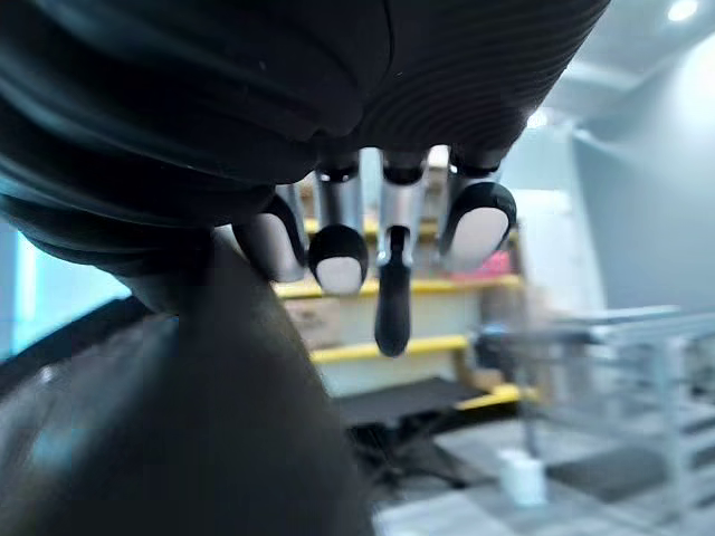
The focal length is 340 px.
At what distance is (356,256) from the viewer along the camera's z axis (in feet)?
0.40

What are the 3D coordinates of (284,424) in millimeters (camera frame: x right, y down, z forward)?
(-12, 26, 61)

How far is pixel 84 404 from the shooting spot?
0.182ft

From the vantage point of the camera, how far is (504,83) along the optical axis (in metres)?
0.07

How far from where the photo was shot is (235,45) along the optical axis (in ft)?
0.14

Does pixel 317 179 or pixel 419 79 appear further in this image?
pixel 317 179

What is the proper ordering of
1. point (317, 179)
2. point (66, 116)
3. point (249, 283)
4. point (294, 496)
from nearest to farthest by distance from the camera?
point (66, 116) < point (294, 496) < point (249, 283) < point (317, 179)

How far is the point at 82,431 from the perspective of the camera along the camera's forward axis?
51mm

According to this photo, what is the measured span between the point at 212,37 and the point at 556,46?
0.06 metres

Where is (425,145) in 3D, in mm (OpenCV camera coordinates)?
(20, -36, 90)

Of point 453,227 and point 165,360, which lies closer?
point 165,360

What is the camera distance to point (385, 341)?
0.13 metres

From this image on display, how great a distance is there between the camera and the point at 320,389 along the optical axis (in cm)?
7.8

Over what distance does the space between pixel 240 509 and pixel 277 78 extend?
6.5cm

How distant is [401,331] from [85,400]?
0.10 meters

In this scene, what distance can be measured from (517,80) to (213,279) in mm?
80

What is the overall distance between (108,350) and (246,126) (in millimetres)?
53

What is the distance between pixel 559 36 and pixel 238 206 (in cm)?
6.7

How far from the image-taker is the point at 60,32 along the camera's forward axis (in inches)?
1.46

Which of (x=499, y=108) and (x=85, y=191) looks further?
(x=499, y=108)

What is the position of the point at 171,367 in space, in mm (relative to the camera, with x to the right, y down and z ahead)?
(-32, 15, 60)

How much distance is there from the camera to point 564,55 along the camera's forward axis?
0.07 meters

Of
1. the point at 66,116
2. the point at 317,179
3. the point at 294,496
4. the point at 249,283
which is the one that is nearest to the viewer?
the point at 66,116
